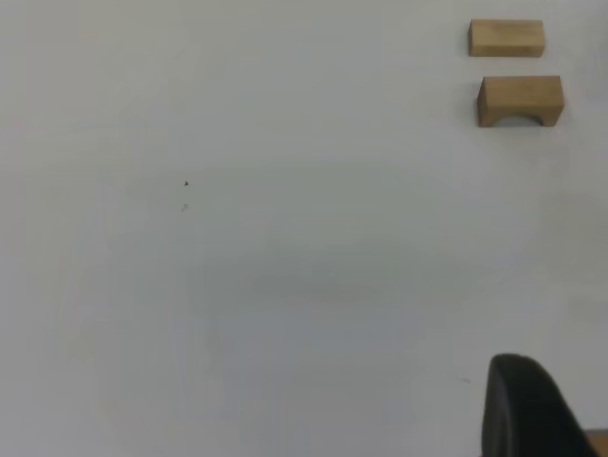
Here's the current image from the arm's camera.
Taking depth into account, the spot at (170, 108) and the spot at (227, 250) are 15.0 cm apart.
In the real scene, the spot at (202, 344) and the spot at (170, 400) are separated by 4.4 cm, point to point.
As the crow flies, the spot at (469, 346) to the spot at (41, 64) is 44.9 cm.
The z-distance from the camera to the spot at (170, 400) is 47.8 cm.
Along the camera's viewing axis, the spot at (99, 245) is 54.0 cm out.
